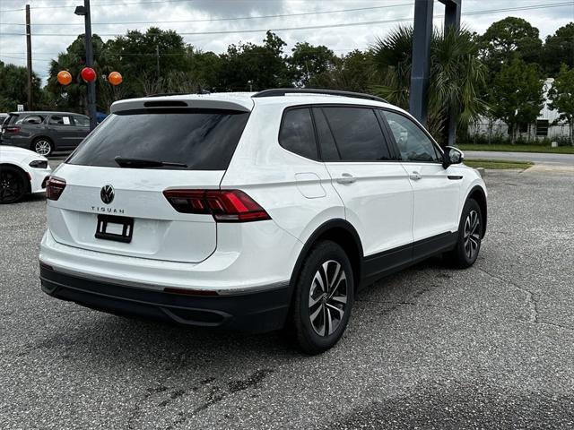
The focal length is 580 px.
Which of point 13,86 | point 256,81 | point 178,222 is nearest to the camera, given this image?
point 178,222

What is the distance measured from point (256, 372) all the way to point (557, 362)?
1.95 meters

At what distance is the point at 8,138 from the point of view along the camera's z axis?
19.8 meters

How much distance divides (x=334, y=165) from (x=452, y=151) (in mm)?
2080

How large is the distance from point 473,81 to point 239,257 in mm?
13201

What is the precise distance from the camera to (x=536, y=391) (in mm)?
3340

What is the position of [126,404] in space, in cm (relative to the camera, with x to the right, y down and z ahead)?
(-89, 105, 318)

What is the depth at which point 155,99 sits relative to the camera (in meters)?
3.73

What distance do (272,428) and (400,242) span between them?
86.3 inches

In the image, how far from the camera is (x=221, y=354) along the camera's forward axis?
12.8ft

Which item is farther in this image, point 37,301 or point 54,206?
point 37,301

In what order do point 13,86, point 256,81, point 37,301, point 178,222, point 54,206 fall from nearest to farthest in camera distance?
point 178,222 → point 54,206 → point 37,301 → point 13,86 → point 256,81

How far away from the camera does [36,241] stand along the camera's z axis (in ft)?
24.6

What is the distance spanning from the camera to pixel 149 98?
3.79m

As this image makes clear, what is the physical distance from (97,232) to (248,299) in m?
1.08

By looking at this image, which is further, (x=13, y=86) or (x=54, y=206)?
(x=13, y=86)

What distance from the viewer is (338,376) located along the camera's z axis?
3.54 meters

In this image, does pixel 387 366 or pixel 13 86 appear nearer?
pixel 387 366

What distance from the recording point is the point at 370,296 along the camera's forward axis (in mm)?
5250

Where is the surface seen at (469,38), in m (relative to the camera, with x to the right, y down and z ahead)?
(4.77, -4.60, 15.09)

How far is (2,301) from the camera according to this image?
502 centimetres

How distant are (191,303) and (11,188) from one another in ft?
29.0

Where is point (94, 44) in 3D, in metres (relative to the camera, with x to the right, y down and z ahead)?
(-15.08, -13.39, 45.25)
